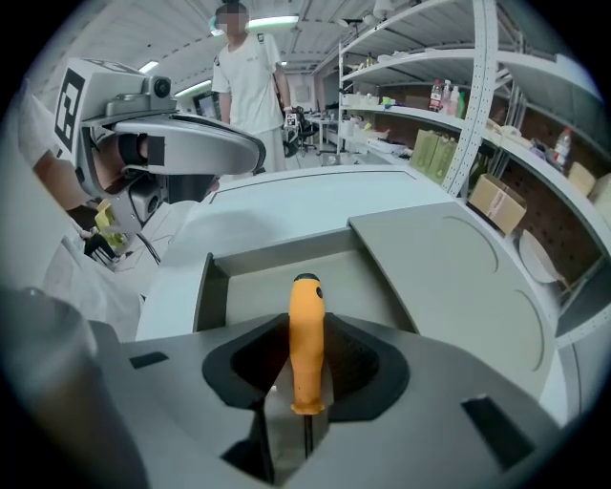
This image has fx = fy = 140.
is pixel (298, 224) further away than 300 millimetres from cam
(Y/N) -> N.
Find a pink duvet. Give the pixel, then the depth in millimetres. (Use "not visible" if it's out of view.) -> not visible
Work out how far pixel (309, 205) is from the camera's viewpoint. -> I'd estimate 237 millimetres.
